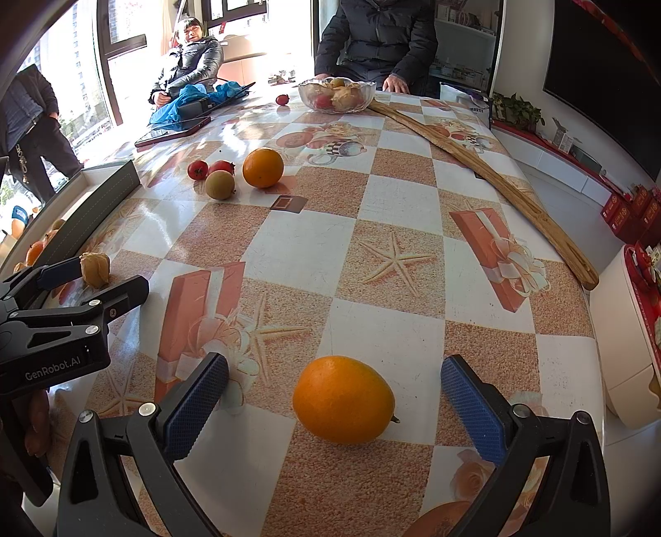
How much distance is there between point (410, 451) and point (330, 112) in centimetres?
40.4

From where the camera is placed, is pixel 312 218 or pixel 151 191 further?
pixel 151 191

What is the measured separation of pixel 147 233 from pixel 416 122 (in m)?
0.348

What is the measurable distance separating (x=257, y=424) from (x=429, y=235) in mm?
152

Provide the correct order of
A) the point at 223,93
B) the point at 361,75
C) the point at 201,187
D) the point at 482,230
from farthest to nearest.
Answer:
the point at 361,75
the point at 223,93
the point at 201,187
the point at 482,230

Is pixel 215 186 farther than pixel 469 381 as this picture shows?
Yes

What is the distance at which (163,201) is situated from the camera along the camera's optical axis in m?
0.197

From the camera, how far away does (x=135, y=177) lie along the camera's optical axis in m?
0.218

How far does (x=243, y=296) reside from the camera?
0.135 meters

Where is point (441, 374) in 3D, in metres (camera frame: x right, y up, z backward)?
(0.051, -0.043, -0.107)

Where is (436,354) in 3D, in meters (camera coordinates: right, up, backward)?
(0.051, -0.035, -0.115)

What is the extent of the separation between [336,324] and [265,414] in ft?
0.183

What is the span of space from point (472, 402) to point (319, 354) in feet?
0.233

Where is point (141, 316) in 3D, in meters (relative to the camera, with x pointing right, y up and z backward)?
(-0.120, -0.021, -0.126)

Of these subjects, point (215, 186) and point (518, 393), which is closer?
point (518, 393)

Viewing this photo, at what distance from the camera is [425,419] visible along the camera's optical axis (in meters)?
0.096

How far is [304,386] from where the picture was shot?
8.6 cm

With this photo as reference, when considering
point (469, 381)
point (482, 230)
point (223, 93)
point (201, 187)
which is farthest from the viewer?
point (223, 93)

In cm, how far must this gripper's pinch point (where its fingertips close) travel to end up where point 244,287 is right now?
6.2

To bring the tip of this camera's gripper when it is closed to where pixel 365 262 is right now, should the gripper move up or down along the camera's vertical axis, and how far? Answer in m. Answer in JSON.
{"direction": "up", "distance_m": 0.048}

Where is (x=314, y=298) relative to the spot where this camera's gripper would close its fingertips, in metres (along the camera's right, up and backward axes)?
(-0.011, 0.028, -0.006)

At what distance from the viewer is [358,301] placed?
134mm

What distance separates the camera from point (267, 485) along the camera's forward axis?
0.079 meters

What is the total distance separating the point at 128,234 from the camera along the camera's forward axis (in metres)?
0.172

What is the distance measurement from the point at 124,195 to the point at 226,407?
275mm

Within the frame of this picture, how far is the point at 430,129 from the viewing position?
10.67 inches

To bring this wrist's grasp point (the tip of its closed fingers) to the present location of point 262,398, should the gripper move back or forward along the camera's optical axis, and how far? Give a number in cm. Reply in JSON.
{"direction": "back", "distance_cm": 2.6}
